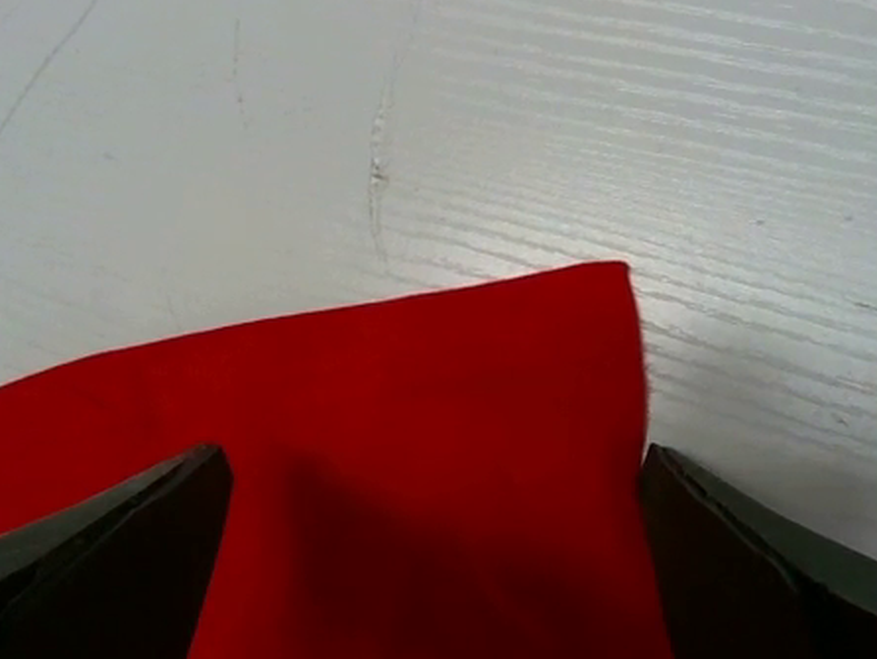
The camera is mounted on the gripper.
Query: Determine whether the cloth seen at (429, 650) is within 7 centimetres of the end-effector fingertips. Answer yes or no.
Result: Yes
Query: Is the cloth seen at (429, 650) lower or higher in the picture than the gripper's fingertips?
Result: Lower
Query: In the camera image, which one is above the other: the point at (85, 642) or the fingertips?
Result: The fingertips
